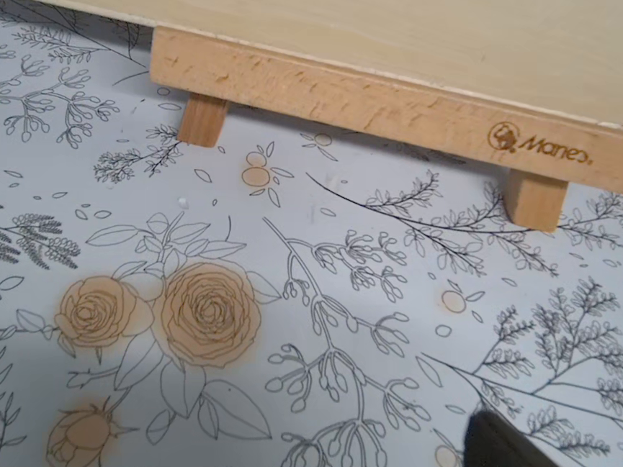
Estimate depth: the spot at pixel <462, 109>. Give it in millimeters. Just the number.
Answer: 183
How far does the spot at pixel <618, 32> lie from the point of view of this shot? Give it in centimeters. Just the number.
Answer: 18.5
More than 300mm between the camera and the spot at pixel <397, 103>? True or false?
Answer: False
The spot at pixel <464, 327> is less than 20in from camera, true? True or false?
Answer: True
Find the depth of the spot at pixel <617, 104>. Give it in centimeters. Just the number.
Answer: 19.9
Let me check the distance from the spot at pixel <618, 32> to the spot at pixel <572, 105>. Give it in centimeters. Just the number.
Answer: 2.7
